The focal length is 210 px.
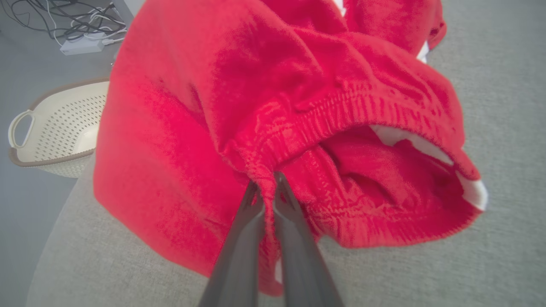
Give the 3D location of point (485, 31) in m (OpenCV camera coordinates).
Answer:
(0.229, -0.126, 0.213)

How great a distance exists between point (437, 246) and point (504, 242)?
0.04 meters

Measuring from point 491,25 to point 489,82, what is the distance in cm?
11.0

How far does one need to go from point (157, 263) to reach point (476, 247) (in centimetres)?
18.7

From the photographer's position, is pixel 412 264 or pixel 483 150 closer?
pixel 412 264

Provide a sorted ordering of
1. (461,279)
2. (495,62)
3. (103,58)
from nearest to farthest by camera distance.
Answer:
(461,279) < (495,62) < (103,58)

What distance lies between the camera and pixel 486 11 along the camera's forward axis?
0.783ft

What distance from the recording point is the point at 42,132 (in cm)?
50.6

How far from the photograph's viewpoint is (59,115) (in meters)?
0.57

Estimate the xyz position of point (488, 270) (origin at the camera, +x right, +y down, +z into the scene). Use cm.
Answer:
(12.1, 6.9, 11.1)

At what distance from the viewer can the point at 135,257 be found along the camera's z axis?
127 mm

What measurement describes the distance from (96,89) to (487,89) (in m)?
0.83

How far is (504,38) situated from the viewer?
0.673 feet

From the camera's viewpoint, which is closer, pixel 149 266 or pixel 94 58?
pixel 149 266

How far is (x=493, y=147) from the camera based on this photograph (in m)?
0.14

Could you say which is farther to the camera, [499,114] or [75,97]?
[75,97]

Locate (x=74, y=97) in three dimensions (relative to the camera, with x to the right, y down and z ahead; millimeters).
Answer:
(-587, -150, 605)

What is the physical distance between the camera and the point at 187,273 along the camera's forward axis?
0.12m

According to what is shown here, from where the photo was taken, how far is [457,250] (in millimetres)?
117

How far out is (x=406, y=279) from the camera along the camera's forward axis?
0.11 metres

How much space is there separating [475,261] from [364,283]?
2.57 inches

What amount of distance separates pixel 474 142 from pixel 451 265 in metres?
0.09

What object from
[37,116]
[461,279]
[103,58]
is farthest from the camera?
[103,58]
